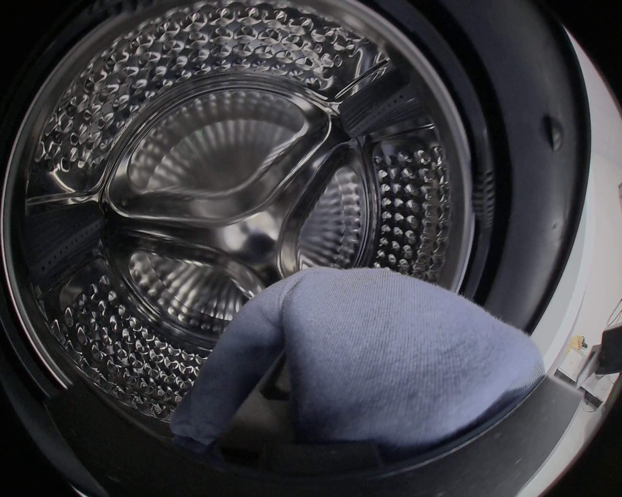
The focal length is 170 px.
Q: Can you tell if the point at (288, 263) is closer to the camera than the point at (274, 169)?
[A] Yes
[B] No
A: [B] No
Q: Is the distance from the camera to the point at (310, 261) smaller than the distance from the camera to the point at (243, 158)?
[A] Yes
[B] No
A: [B] No
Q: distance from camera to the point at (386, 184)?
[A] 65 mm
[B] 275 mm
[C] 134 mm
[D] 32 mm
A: [B] 275 mm
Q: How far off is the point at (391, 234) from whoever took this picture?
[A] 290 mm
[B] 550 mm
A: [A] 290 mm
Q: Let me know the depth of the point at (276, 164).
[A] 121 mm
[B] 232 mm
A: [B] 232 mm
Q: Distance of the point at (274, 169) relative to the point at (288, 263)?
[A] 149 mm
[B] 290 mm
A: [A] 149 mm
